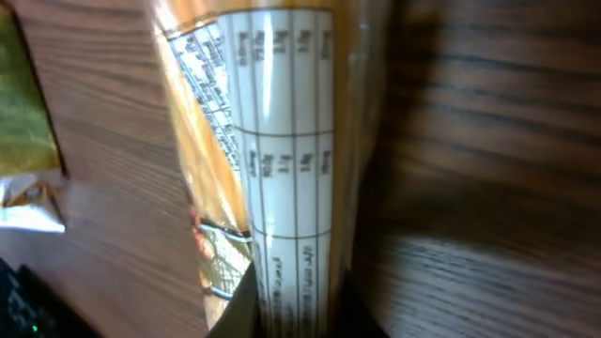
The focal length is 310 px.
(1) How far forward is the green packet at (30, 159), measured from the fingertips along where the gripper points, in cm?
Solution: 12.8 centimetres
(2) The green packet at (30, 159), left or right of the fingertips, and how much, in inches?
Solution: left by 7.6 inches
